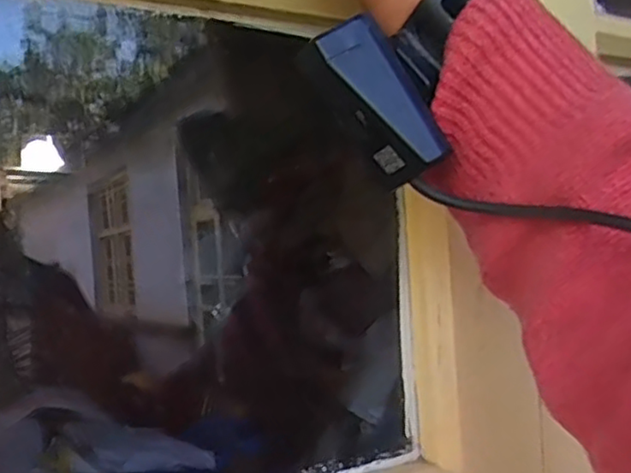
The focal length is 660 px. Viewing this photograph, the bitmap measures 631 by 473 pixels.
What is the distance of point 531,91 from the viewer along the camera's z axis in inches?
10.45

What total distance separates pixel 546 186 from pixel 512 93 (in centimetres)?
4.0

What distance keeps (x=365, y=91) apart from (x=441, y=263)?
146 mm

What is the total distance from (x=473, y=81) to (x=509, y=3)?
3.4 centimetres

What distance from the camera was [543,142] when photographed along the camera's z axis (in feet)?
0.85

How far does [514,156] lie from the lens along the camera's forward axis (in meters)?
0.27

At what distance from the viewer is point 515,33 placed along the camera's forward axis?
10.68 inches

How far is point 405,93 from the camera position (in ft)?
0.90

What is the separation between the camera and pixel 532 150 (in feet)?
0.86

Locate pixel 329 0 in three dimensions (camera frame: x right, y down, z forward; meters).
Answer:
(0.007, -0.123, 0.348)

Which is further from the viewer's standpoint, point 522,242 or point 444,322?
point 444,322

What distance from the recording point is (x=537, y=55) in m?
0.27

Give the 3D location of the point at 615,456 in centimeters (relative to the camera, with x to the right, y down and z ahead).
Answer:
(10.8, 8.0, 24.7)

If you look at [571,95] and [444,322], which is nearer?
[571,95]

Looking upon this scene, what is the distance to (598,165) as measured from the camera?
24.9cm

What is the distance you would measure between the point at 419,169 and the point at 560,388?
0.10 metres

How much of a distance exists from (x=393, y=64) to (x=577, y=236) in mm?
98

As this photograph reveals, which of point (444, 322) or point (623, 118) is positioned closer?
point (623, 118)

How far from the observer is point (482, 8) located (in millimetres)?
269

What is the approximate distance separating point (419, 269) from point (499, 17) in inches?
6.20

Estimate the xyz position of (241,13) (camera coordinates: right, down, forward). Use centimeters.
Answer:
(-3.8, -11.3, 33.5)
